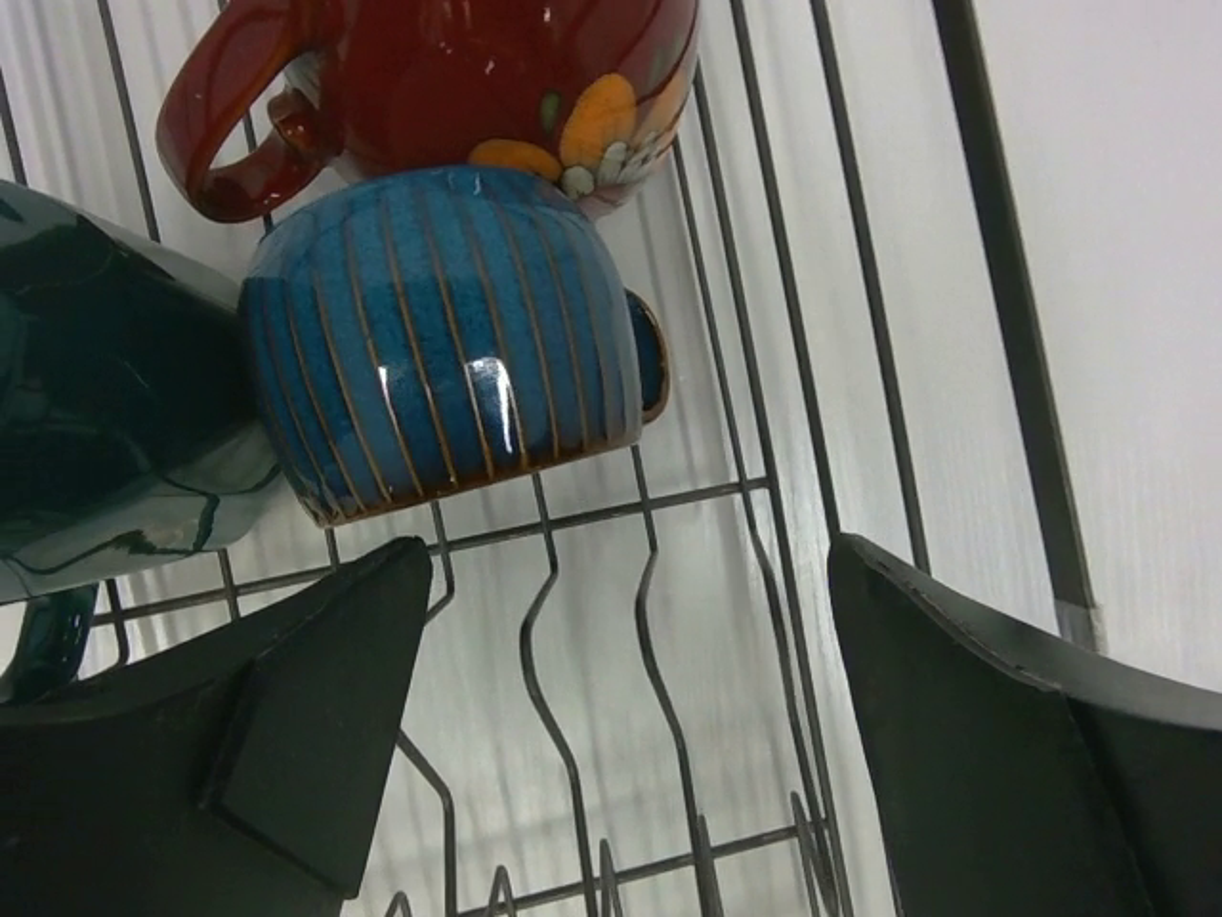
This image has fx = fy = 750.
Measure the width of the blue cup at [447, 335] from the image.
76 mm
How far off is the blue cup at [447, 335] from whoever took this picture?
135 mm
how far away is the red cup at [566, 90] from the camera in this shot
155 mm
